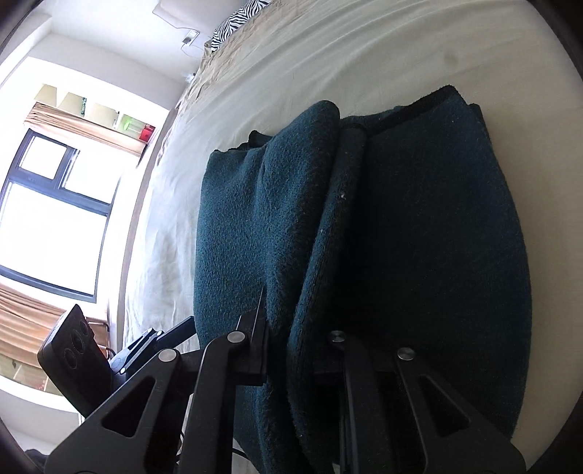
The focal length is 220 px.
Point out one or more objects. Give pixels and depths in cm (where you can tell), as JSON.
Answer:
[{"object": "window", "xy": [47, 218]}, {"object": "garment", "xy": [430, 255], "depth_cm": 11.1}]

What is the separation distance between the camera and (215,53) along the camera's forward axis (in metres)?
0.932

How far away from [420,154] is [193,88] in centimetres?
121.2

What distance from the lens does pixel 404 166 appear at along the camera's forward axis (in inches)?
5.10

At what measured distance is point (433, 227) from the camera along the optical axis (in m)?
0.112

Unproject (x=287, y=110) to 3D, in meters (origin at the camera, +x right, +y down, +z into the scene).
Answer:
(0.004, -0.183, 0.299)

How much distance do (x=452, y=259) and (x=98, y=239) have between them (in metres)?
2.342

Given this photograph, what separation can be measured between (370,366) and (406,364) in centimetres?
1.4

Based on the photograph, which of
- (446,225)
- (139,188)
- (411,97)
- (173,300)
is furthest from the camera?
(139,188)

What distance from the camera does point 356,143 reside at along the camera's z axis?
5.18 inches

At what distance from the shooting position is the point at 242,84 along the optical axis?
45.8 cm

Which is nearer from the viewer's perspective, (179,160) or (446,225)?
(446,225)

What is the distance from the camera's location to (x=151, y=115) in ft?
5.076

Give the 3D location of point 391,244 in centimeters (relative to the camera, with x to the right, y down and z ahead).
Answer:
(6.5, 0.7, 12.7)

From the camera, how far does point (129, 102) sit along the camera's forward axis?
1.340 metres

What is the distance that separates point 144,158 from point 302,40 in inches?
71.82

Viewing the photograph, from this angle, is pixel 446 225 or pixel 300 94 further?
pixel 300 94

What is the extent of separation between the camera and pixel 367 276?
5.16 inches
